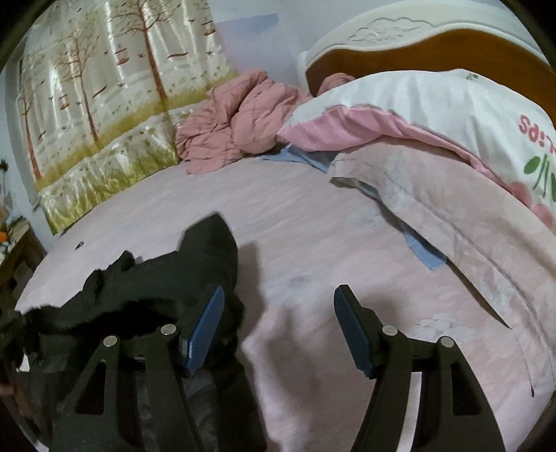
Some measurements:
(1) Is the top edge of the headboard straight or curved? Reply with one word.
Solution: Curved
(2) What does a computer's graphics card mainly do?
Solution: It mainly produces the images that are shown on the screen.
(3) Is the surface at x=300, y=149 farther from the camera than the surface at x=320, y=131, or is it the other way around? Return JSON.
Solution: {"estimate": "surface at x=300, y=149"}
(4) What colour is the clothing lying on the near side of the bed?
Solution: The clothing is black.
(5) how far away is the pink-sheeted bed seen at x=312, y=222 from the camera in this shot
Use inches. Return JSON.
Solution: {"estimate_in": 14.8}
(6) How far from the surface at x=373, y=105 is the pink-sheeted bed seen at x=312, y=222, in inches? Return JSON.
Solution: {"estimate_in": 8.8}
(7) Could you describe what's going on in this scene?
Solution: A gripper with dark, pointed jaws is held over a bed in a bedroom. Dark clothing is spread along the near side of the bed, and crumpled bedding and a floral-patterned cover lie towards the headboard. Patterned curtains hang in the background.
